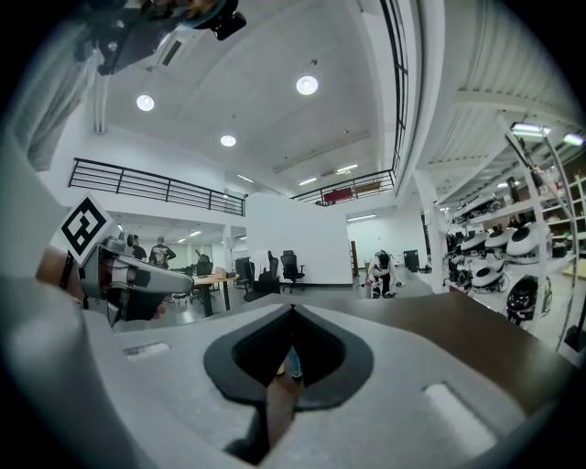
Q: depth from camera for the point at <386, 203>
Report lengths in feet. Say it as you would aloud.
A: Fourteen feet.
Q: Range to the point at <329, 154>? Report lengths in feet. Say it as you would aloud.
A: Twenty-one feet.
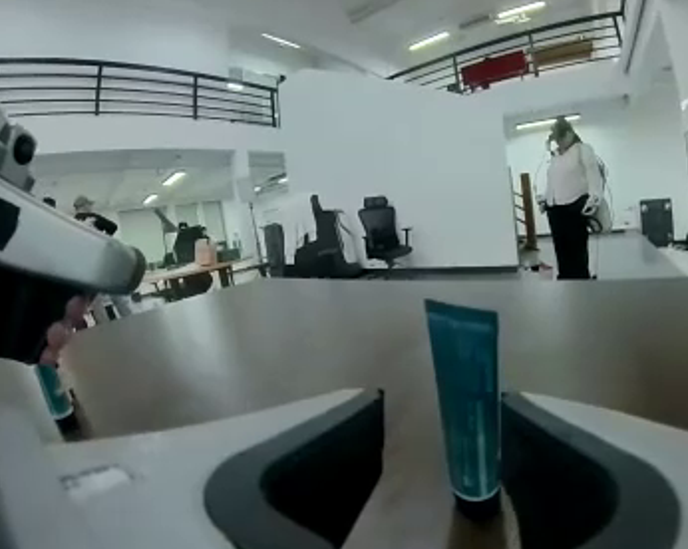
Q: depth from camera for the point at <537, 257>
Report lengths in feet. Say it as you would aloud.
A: Eleven feet.
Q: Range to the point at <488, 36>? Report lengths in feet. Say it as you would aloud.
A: Nineteen feet.
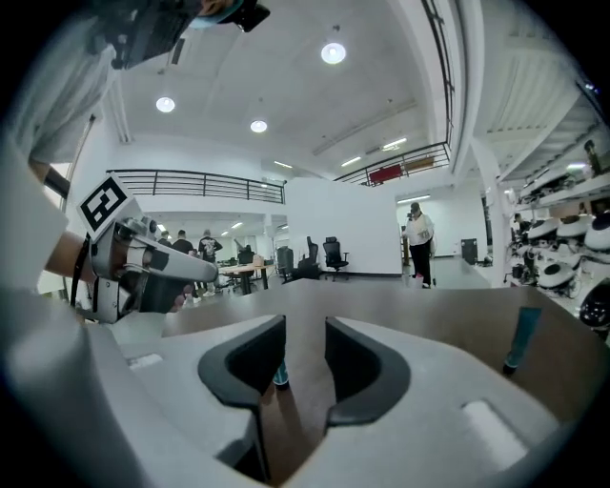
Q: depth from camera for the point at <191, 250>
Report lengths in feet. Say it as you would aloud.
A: Nine feet.
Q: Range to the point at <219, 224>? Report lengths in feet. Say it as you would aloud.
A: Nineteen feet.
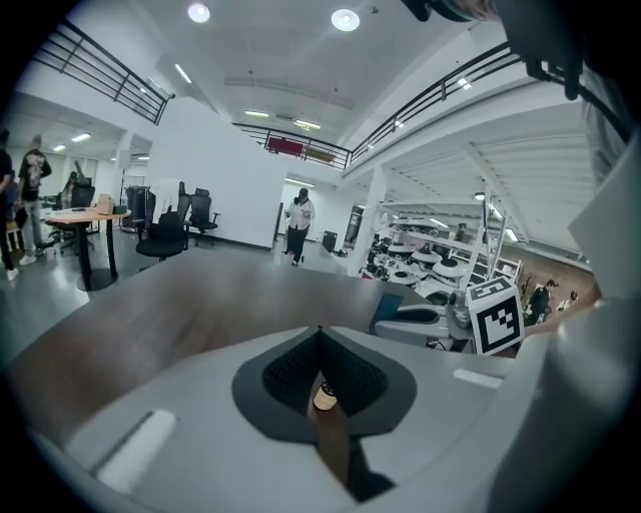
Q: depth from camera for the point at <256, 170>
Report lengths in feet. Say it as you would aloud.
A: Ten feet.
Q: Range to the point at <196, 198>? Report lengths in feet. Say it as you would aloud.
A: Nine feet.
